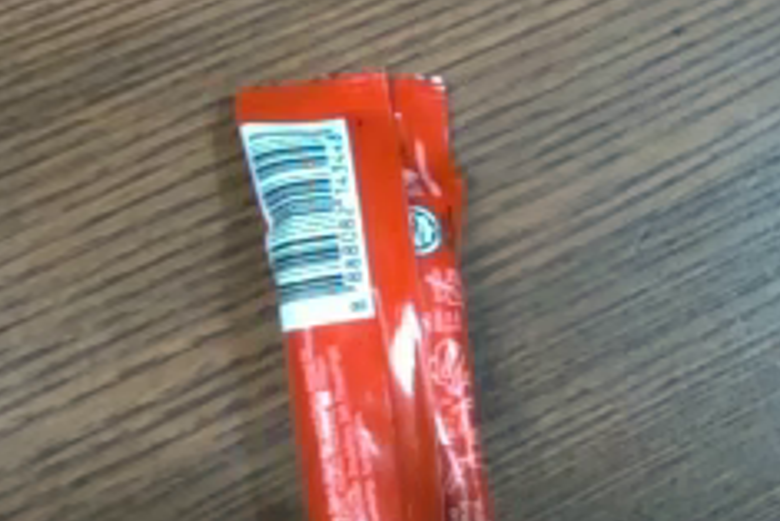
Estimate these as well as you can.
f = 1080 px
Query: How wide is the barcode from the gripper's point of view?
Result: 1.3 centimeters
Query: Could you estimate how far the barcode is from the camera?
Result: 15.9 centimeters
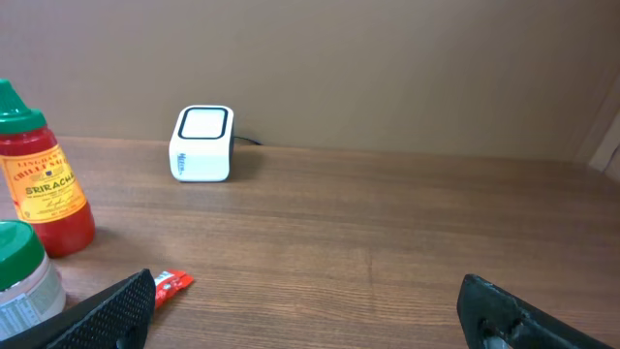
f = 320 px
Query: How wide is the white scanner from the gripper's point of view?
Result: 9.3 centimeters
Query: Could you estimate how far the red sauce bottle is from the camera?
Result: 31.0 centimeters
